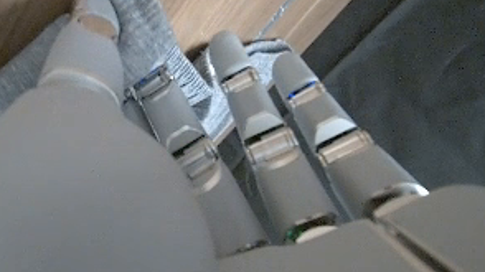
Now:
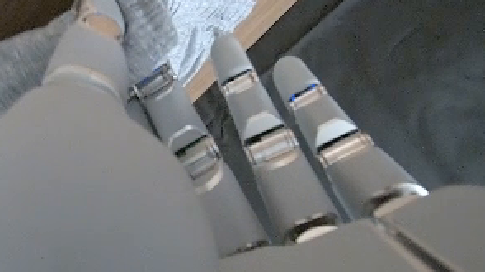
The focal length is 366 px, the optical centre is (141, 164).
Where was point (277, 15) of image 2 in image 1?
[308, 43]
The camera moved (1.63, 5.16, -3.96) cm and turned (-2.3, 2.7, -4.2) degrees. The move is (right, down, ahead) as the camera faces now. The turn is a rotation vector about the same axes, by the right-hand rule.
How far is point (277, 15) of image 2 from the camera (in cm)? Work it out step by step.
Match in image 1: (308, 43)
Lens distortion: small, but non-square pixels can throw off triangulation
Depth ≈ 60.4 cm
